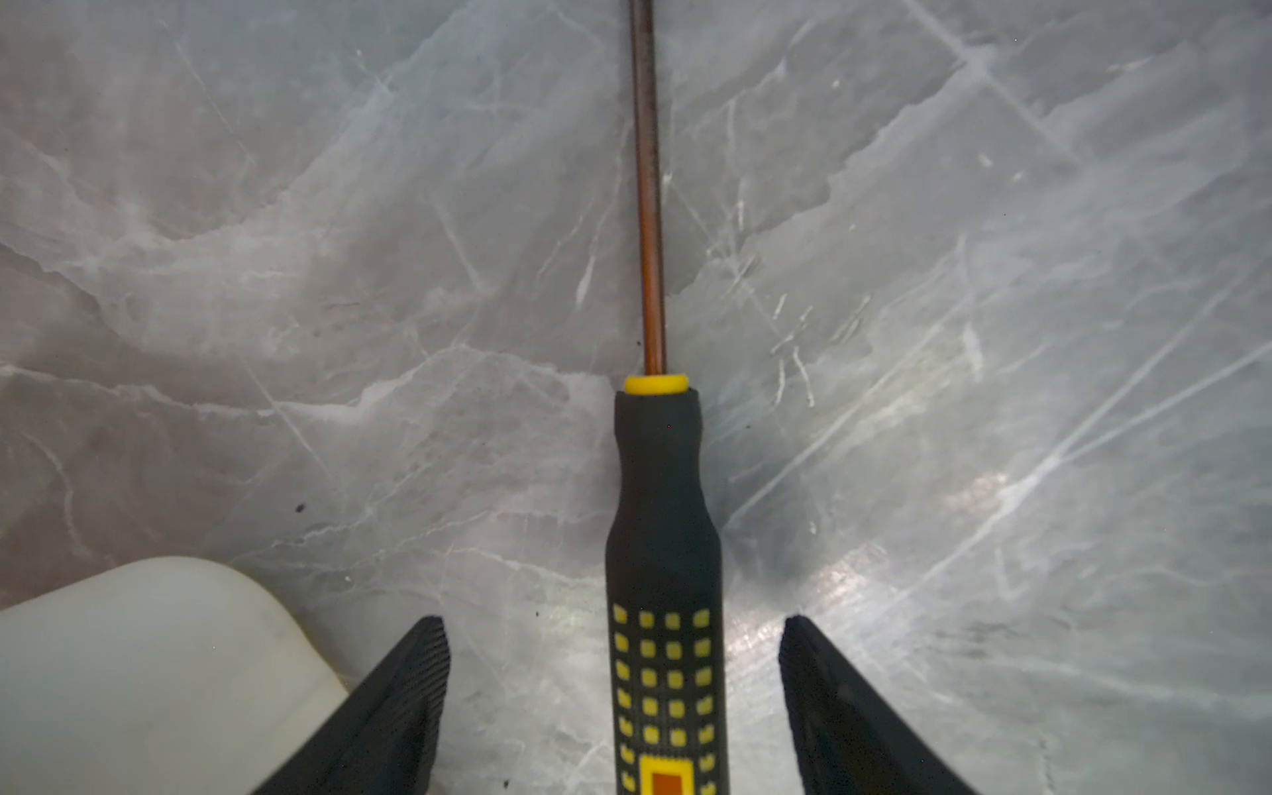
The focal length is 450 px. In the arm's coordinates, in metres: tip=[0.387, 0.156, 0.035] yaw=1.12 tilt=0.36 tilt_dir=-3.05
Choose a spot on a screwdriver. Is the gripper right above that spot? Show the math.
Screwdriver: pixel (664, 591)
Going straight down, the gripper lands at: (617, 640)
Error right in the picture ~ 0.010 m
Error up in the picture ~ 0.014 m
Picture right, in the arm's axes = (cos(yaw), sin(yaw)) = (cos(1.12), sin(1.12)) = (0.436, 0.900)
Picture up, in the arm's axes = (-sin(yaw), cos(yaw)) = (-0.900, 0.436)
Move = error right * picture right + error up * picture up = 0.010 * (0.436, 0.900) + 0.014 * (-0.900, 0.436) = (-0.008, 0.015) m
New position = tip + move = (0.387, 0.156) + (-0.008, 0.015) = (0.379, 0.171) m
Distance to move = sqrt((-0.008)**2 + 0.015**2) = 0.017 m
Lined up (within 0.02 m)? 0.017 < 0.02, so yes
